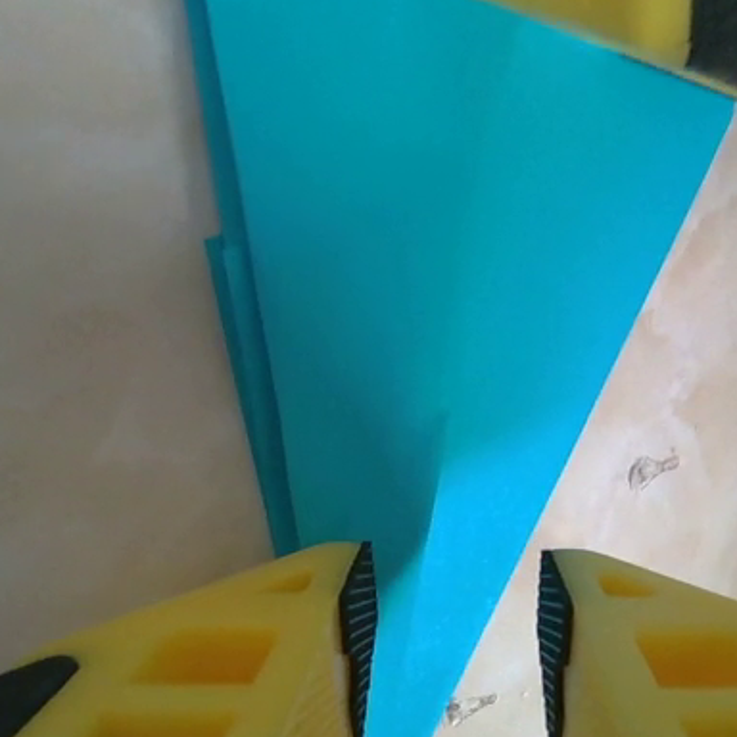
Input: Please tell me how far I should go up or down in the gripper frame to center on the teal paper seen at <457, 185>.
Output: 1.6 inches up
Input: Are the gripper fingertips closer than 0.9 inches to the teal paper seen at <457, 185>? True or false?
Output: false
